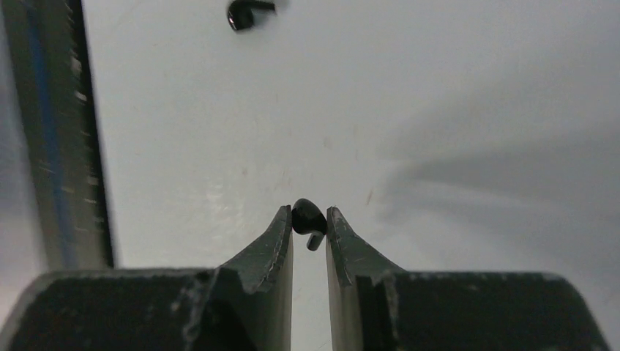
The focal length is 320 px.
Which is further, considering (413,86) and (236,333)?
(413,86)

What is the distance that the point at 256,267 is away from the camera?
77 millimetres

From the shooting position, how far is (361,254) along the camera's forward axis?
0.088m

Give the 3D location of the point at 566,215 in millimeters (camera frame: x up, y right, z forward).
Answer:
(-17, 107, 128)

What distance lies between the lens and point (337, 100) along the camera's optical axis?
0.553 ft

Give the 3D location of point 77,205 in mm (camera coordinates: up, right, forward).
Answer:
(-30, -230, 310)

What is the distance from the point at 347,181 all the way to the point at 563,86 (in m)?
0.102

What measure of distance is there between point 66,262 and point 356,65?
36.5 cm

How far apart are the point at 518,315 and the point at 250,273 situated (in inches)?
2.17

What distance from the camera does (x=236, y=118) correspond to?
0.203m

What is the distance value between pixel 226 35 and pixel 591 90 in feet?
0.613

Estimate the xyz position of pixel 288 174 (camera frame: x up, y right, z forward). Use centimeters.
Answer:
(0.0, -1.3, 19.0)

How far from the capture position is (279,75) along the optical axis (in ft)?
0.601

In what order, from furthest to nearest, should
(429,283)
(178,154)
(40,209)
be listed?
(40,209), (178,154), (429,283)

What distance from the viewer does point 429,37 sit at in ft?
0.469

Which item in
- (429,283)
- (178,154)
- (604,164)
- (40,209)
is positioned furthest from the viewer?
(40,209)

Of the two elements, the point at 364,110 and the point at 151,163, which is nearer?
the point at 364,110

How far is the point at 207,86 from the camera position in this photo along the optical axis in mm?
211

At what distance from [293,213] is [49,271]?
0.374 metres

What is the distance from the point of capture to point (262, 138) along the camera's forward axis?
0.196m

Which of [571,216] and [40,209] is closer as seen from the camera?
[571,216]

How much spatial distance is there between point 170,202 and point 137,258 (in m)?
0.076

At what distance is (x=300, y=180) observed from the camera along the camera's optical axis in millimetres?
187
